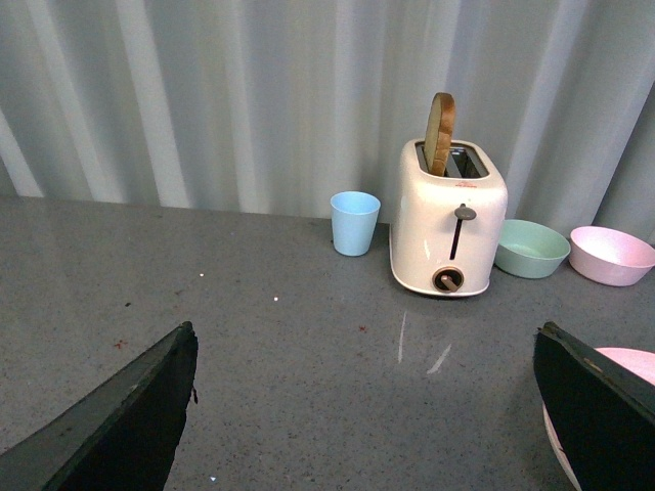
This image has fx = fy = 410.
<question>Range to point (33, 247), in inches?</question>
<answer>25.4in.</answer>
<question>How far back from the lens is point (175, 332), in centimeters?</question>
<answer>9.1cm.</answer>
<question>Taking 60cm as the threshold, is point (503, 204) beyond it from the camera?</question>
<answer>No.</answer>
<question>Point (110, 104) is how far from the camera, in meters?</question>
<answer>0.711m.</answer>
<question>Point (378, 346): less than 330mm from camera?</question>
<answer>No.</answer>
